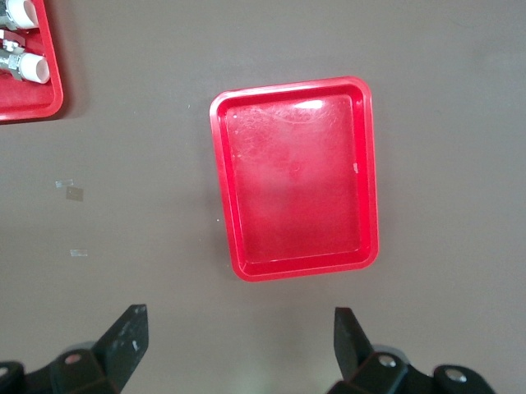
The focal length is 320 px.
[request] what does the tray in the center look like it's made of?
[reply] it looks like it's made of shiny plastic.
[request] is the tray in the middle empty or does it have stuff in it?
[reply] the tray in the middle is empty.
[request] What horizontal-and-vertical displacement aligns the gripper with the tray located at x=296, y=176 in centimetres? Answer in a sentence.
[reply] The in-plane displacement between the gripper axis and the tray located at x=296, y=176 amounts to 7.0 cm to the right and 5.1 cm up.
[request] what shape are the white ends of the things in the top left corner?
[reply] round, like short cylinders
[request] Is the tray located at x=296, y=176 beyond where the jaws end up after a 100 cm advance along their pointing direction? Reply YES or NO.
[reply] NO.
